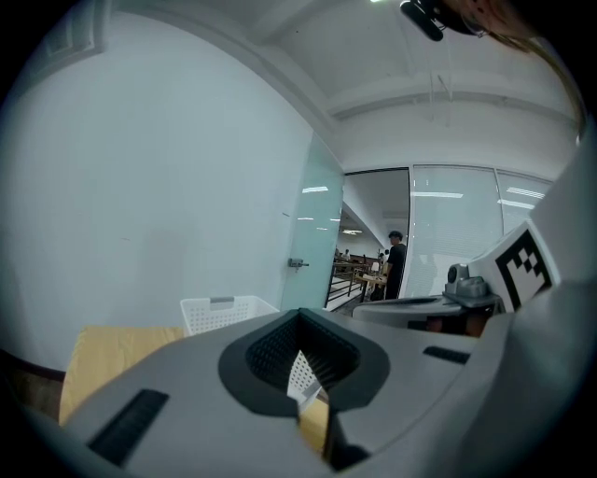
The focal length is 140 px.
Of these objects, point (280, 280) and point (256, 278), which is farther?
point (280, 280)

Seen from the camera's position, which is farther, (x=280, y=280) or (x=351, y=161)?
(x=351, y=161)

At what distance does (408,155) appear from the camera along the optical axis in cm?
134.9

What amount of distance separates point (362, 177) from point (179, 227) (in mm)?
2644

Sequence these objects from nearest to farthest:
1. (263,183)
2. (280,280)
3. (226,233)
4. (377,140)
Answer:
(226,233) → (263,183) → (280,280) → (377,140)

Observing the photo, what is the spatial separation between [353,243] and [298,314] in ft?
14.673

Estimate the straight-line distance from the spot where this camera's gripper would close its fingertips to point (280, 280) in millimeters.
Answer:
1195

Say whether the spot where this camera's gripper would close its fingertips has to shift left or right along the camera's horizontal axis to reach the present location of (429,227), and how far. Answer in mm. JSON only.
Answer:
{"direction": "right", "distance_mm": 1393}

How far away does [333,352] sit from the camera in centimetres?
6.7

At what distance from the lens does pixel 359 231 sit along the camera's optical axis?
162.88 inches

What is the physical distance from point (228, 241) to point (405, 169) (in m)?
2.080

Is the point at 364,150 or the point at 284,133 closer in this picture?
the point at 284,133

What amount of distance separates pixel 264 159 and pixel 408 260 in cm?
166.1

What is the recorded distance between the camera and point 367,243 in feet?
12.994

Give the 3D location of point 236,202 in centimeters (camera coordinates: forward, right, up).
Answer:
(86.2, -40.3, 25.4)

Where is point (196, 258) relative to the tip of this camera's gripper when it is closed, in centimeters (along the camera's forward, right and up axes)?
(59.8, -59.4, -4.6)

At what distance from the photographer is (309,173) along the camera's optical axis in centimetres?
130.5

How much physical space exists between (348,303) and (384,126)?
3.641m

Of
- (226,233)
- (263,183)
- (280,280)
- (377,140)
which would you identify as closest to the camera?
(226,233)

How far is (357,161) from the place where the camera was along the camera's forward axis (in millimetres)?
1768

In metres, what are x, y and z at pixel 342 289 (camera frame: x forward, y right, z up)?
(3.746, 1.255, -1.376)

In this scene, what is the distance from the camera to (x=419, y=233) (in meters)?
1.236

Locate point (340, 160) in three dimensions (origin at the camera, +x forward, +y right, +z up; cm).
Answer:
(192.8, 63.7, 123.2)

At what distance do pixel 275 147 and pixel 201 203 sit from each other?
72.9 cm

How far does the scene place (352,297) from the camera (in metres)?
3.615

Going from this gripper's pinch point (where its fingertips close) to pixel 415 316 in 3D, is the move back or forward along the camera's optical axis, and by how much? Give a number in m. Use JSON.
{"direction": "back", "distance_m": 0.022}

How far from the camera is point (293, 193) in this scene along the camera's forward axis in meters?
1.246
